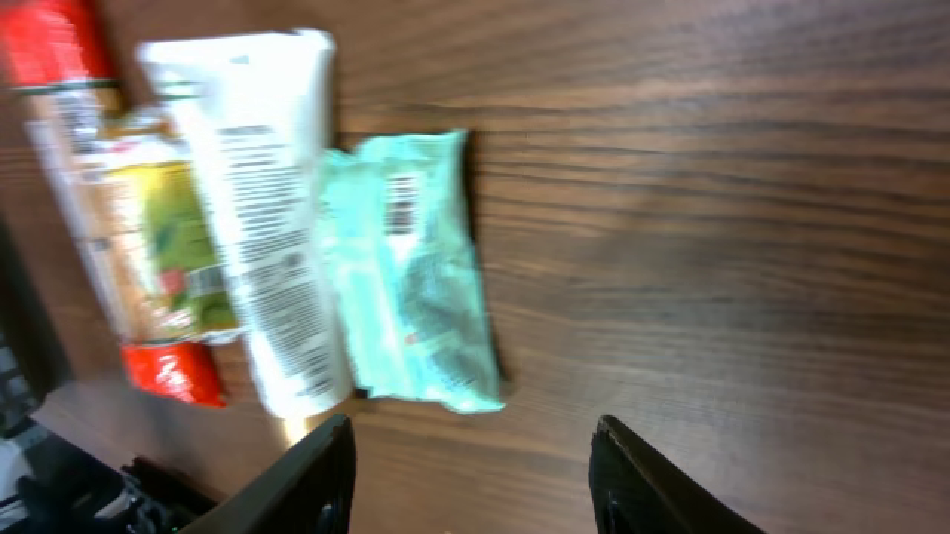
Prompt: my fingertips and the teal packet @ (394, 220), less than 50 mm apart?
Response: no

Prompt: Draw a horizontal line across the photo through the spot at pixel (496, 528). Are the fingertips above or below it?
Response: above

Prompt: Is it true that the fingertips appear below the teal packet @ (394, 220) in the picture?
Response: yes

